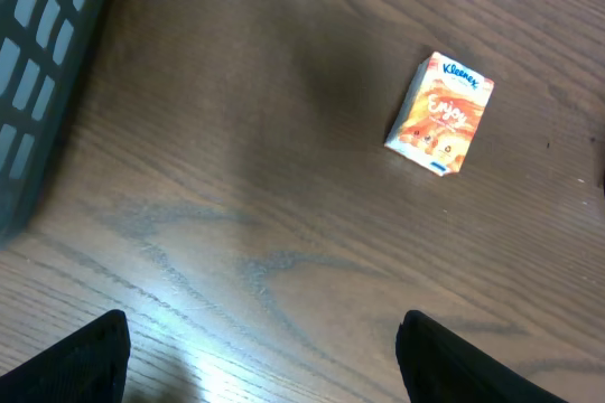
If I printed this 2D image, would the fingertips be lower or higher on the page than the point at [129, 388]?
In the 2D image, the fingertips appear higher than the point at [129, 388].

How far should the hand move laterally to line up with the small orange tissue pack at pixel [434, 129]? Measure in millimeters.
It comes to 118 mm right.

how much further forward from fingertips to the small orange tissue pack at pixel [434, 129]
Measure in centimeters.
Close to 17.4 cm.

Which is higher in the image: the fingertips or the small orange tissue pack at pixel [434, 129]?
The small orange tissue pack at pixel [434, 129] is higher in the image.

